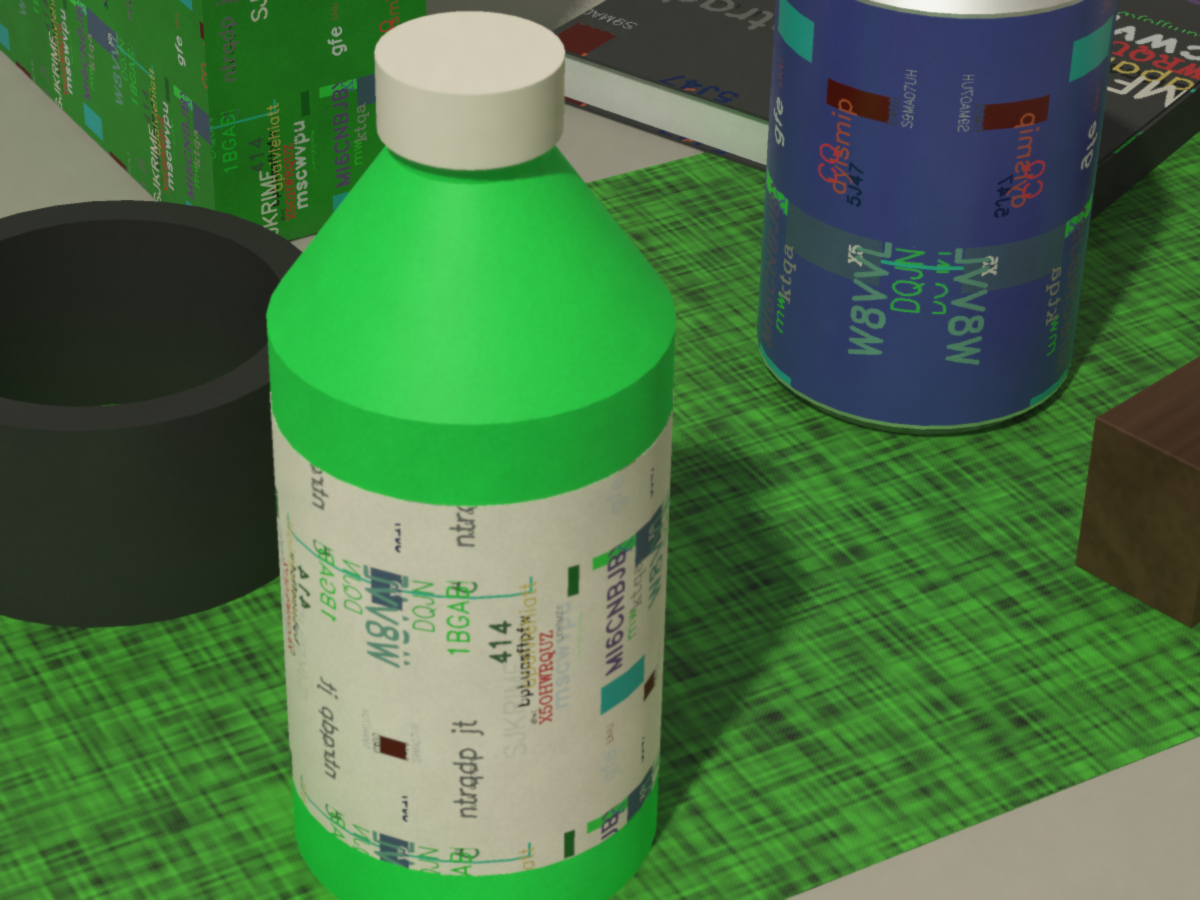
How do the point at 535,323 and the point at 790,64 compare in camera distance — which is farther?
the point at 790,64

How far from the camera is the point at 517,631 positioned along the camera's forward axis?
18.52 inches

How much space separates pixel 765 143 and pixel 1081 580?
0.629ft

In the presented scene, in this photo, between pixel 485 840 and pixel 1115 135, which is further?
pixel 1115 135

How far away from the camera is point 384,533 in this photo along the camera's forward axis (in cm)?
46.1

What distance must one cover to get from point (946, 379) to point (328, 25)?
0.177 m

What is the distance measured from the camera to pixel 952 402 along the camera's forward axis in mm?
637

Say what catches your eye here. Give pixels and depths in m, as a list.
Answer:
- bottle [472, 495]: 0.454 m

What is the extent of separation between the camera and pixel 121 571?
0.574 meters

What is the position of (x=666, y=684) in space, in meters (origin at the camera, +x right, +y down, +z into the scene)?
(0.013, 0.047, 0.569)

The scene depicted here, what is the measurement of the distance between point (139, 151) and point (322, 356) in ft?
0.959

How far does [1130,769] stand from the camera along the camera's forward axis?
0.550 m

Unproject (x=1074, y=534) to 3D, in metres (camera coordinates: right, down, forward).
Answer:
(0.103, 0.018, 0.615)

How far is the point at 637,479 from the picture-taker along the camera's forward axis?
470mm

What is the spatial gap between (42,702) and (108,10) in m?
0.228

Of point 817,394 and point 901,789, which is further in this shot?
point 817,394

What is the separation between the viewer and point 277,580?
59.6 centimetres

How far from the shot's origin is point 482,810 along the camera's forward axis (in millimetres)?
491
